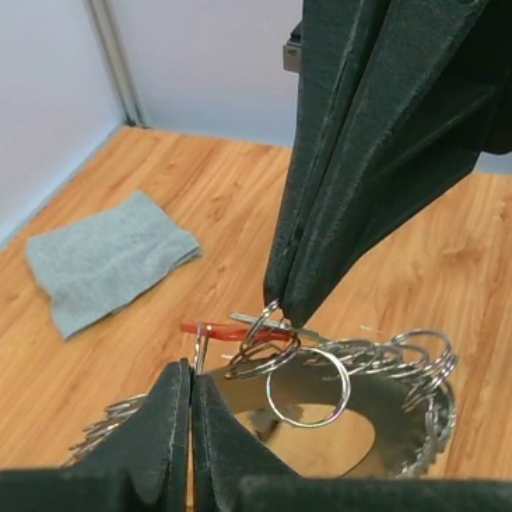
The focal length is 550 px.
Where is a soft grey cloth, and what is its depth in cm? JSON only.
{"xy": [108, 259], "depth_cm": 70.0}
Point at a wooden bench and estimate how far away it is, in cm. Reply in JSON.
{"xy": [479, 252], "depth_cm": 61.2}
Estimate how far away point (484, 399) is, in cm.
49.8
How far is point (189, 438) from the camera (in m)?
0.098
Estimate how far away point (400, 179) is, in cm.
15.1
